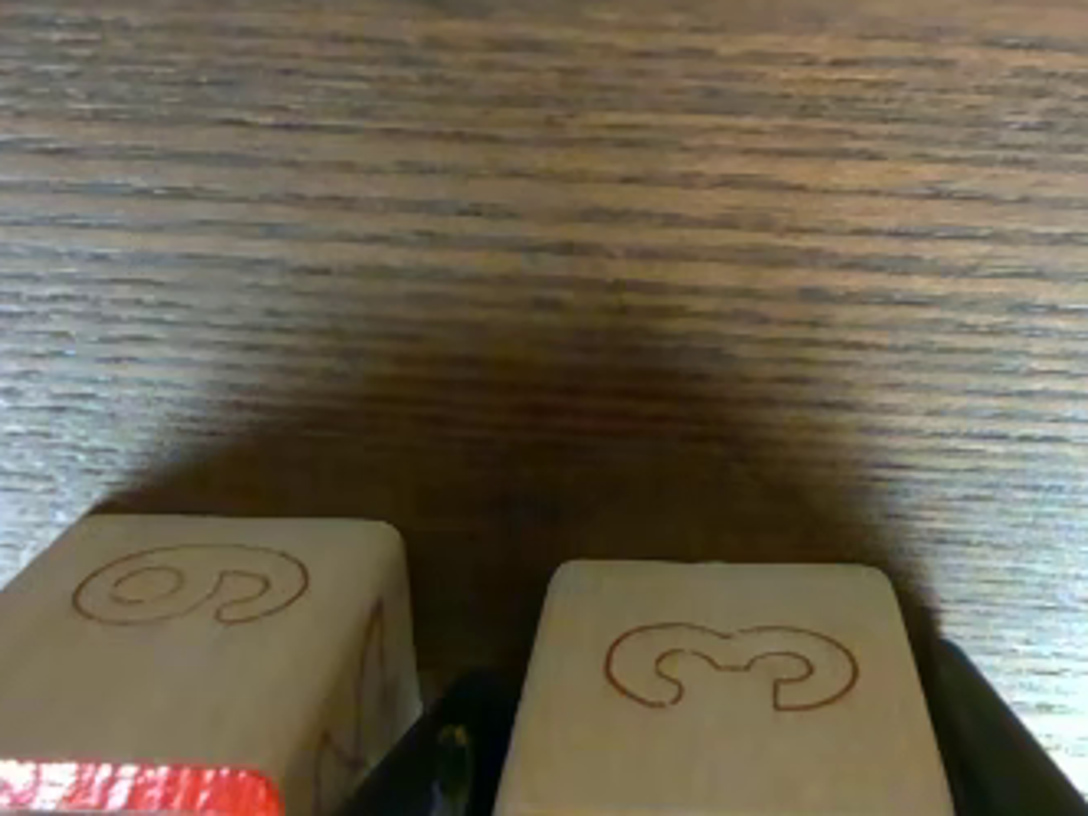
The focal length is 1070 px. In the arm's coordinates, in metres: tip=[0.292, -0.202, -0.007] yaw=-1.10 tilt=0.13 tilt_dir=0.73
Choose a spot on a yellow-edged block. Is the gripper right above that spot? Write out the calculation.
Yellow-edged block: at (696, 689)
Where the gripper would land: (670, 692)
Offset right in the image: about 0.002 m
Offset up in the image: about 0.013 m
Image right, in the arm's axes = (cos(yaw), sin(yaw)) = (cos(-1.10), sin(-1.10)) = (0.454, -0.891)
Image up, in the arm's axes = (-sin(yaw), cos(yaw)) = (0.891, 0.454)
Move = offset right * image right + offset up * image up = 0.002 * (0.454, -0.891) + 0.013 * (0.891, 0.454) = (0.012, 0.004) m
Goal = tip + move = (0.292, -0.202) + (0.012, 0.004) = (0.304, -0.198) m
Distance to move = sqrt(0.012^2 + 0.004^2) = 0.013 m
Lined up (within 0.02 m)? 0.013 < 0.02, so yes
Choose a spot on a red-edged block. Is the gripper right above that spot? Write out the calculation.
Red-edged block: at (172, 637)
Where the gripper would land: (670, 692)
Offset right in the image: about -0.036 m
Offset up in the image: about 0.017 m
Image right, in the arm's axes = (cos(yaw), sin(yaw)) = (cos(-1.10), sin(-1.10)) = (0.454, -0.891)
Image up, in the arm's axes = (-sin(yaw), cos(yaw)) = (0.891, 0.454)
Move = offset right * image right + offset up * image up = -0.036 * (0.454, -0.891) + 0.017 * (0.891, 0.454) = (-0.001, 0.040) m
Goal = tip + move = (0.292, -0.202) + (-0.001, 0.040) = (0.291, -0.162) m
Distance to move = sqrt((-0.001)^2 + 0.040^2) = 0.040 m
Lined up (within 0.02 m)? 0.040 >= 0.02, so no
